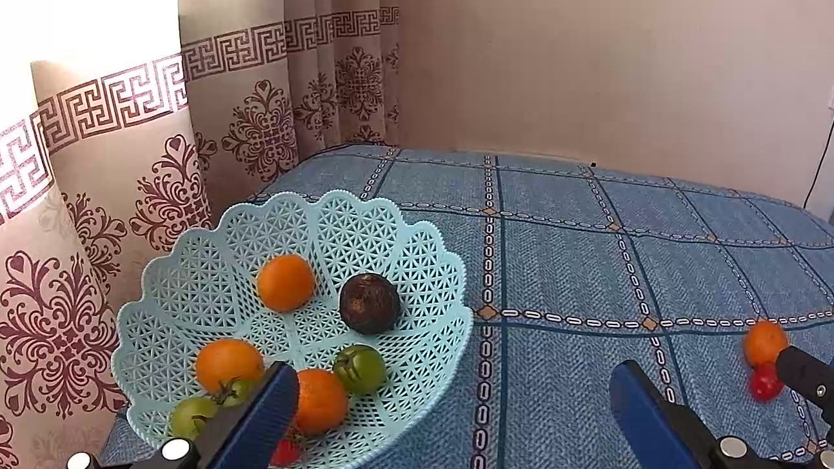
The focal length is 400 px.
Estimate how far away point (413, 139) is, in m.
1.130
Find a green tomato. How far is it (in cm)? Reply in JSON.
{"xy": [360, 367], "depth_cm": 20.2}
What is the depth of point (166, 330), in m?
0.206
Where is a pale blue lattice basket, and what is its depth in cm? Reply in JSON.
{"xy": [198, 297], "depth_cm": 23.9}
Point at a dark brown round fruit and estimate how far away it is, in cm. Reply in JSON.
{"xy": [371, 306], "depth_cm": 23.7}
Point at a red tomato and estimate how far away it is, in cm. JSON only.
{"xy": [765, 384], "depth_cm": 20.4}
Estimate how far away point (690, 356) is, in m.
0.249
